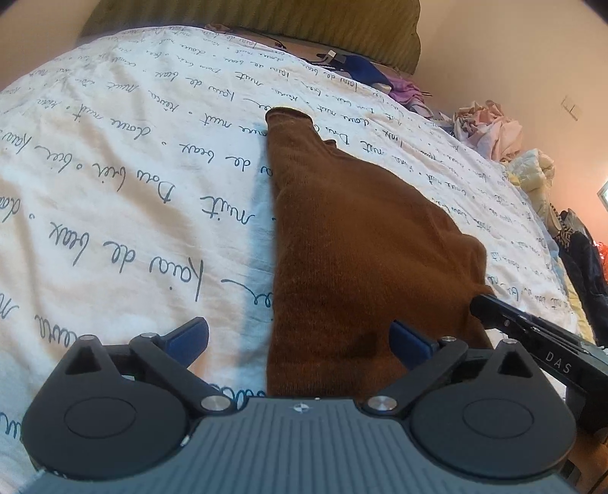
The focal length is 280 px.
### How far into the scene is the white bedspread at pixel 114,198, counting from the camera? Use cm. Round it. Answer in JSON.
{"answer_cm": 17}

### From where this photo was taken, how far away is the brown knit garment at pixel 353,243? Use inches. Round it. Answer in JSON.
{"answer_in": 7}

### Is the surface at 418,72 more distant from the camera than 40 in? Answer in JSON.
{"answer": true}

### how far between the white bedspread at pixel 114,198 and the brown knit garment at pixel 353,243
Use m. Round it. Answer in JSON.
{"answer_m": 0.17}

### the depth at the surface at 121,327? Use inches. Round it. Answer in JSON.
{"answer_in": 5}

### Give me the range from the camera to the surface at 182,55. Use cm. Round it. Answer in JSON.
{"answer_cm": 33}

